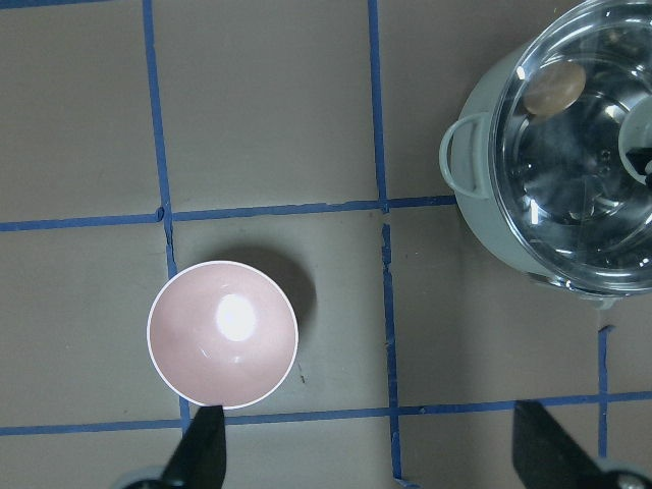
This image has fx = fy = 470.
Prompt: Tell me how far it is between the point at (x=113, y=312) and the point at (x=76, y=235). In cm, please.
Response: 9 centimetres

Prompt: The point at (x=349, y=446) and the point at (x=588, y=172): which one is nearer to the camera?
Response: the point at (x=588, y=172)

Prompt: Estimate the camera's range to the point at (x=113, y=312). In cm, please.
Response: 53 centimetres

